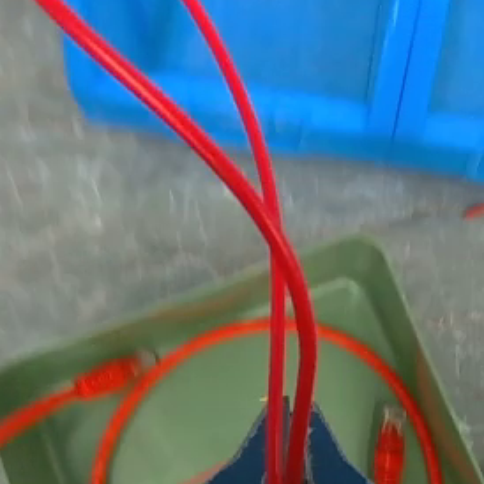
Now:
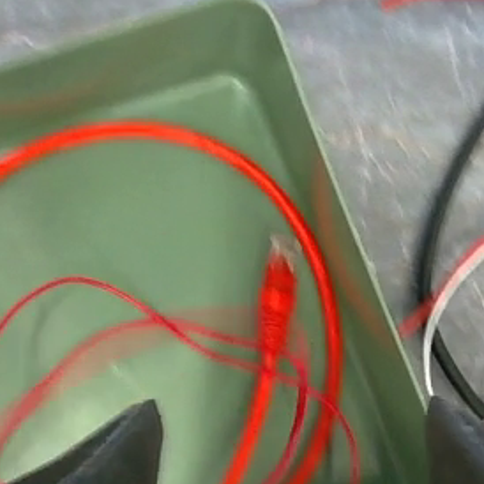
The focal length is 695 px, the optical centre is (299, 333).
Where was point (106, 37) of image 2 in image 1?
[260, 272]
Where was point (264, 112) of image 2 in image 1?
[373, 306]
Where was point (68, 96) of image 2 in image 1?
[225, 306]
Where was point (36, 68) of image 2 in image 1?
[208, 294]
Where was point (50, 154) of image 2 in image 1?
[208, 346]
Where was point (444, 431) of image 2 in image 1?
on the gripper
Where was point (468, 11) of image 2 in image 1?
out of view
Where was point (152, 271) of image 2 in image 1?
hidden
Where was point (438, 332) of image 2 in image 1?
out of view
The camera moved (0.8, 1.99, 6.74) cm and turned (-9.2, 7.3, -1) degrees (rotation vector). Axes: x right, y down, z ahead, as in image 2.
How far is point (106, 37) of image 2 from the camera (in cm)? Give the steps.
Same point in image 1: (260, 272)
Lens distortion: small
With the camera's turn undone = (260, 272) rotated by (9.2, -7.3, 1) degrees = (170, 153)
Shift in y = 153 - 37 = 116 px
Pixels from centre = 153 - 333 = -180 px
Depth = (focal length × move down - pixels from centre × move ahead) / shift = (695 × 1.99 - (-180) × 6.74) / 116 = (1383.05 - (-1213.2)) / 116 = 2596.25 / 116 = 22.4 cm
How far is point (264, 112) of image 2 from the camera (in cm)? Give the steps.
Same point in image 1: (373, 306)
Lens distortion: small
With the camera's turn undone = (373, 306) rotated by (9.2, -7.3, 1) degrees = (286, 193)
Shift in y = 193 - 112 = 81 px
Pixels from centre = 193 - 333 = -140 px
Depth = (focal length × move down - pixels from centre × move ahead) / shift = (695 × 1.99 - (-140) × 6.74) / 81 = (1383.05 - (-943.6)) / 81 = 2326.65 / 81 = 28.7 cm
